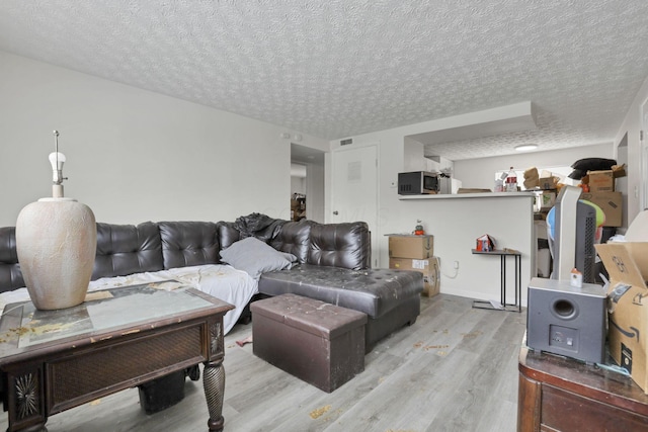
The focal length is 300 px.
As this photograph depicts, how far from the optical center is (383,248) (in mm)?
4723

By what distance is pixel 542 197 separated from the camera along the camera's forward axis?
16.6 feet

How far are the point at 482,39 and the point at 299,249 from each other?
2.49 m

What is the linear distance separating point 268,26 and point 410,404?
2538 millimetres

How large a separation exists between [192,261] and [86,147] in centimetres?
148

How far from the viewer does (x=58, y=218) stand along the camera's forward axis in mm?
1054

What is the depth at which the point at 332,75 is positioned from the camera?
2.83 metres

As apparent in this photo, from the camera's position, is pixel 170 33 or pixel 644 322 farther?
pixel 170 33

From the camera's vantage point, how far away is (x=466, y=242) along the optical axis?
3.94 m

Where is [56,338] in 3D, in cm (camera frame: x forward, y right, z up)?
(87, -79, -36)

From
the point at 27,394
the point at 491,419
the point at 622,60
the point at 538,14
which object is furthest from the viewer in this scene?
the point at 622,60

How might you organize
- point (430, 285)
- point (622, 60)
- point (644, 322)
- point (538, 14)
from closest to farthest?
point (644, 322) → point (538, 14) → point (622, 60) → point (430, 285)

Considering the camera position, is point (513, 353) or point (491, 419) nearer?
point (491, 419)

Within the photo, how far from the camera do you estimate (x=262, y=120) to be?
14.0 feet

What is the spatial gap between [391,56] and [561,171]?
5.65m

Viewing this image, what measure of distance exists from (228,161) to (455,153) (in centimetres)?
462

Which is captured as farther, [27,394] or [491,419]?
[491,419]

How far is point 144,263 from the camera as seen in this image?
8.89 ft

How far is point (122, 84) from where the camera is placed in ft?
10.00

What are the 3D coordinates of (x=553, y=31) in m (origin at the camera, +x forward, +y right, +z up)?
(2.07, 1.60, 1.29)

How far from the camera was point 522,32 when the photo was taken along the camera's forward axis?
2098mm

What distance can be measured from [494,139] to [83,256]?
551 centimetres

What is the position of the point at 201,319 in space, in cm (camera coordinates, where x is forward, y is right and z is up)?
(113, -47, -39)
